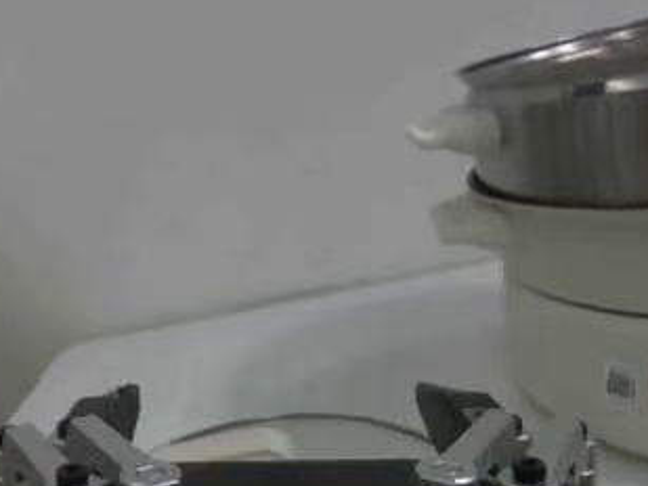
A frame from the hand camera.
how far away is pixel (592, 139) from pixel (233, 74)
Report lengths in cm. Just the number. 44.3
quick check: pixel (233, 74) or pixel (477, 336) closer to cam? pixel (477, 336)
checking depth order, pixel (592, 139) or pixel (210, 221) nearer the camera? pixel (592, 139)
Determine whether pixel (244, 275) is located at a distance greater than 130 cm from the camera. (yes/no) no
Please report the distance between the lens and pixel (527, 156). Report lengths in cm. Just the number. 38.9
Tell me how far into the scene pixel (399, 361) sits, measured from the camera. Report lengths in cm. Just the number. 57.3
Estimate the true distance between pixel (477, 336) and pixel (244, 275). Report lengths in cm. Just the number. 28.0
